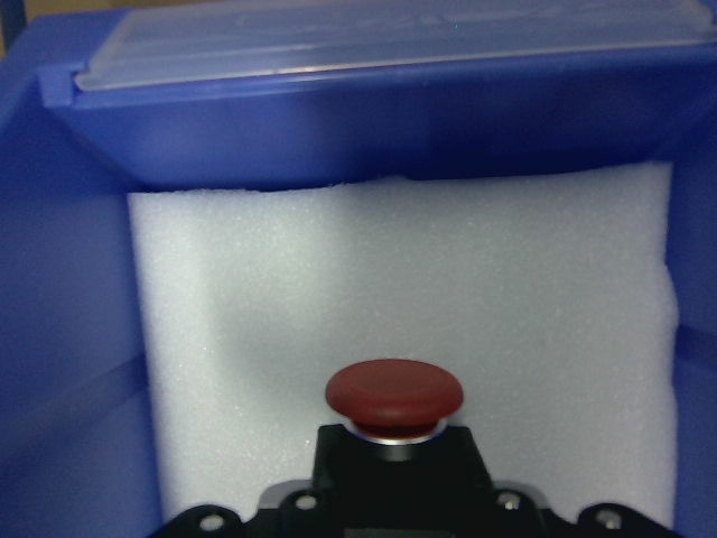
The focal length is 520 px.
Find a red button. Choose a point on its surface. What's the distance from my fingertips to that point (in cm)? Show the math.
Where the fingertips would meet: at (401, 457), depth: about 16.0 cm
Red button: at (394, 398), depth: about 14.4 cm
Forward = object depth - fingertip depth = 14.4 - 16.0 = -1.6 cm
Right of the fingertips: about -0.3 cm
Down from the fingertips: about -2.2 cm
Total distance = sqrt(forward^2 + right^2 + down^2) = sqrt((-1.6)^2 + (-0.3)^2 + (-2.2)^2) = 2.7 cm
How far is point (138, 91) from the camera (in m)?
0.128
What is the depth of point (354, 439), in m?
0.145
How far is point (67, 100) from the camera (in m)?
0.127
